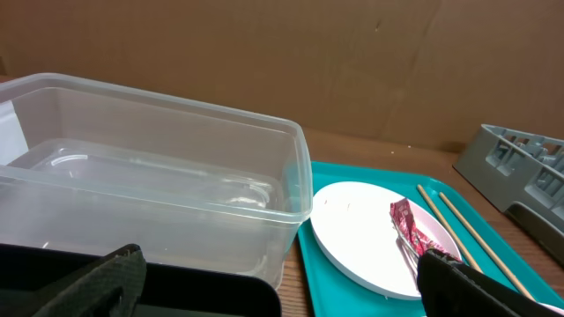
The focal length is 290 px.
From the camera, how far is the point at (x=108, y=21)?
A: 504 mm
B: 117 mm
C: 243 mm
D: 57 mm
A
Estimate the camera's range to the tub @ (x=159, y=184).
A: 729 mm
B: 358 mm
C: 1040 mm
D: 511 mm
B
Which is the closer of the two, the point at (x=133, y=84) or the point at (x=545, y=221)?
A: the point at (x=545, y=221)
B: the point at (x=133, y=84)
A
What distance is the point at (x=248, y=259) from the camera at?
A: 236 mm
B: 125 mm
A
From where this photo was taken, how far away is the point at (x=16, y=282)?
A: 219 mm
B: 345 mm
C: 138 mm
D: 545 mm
A
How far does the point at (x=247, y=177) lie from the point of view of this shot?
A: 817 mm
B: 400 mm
B
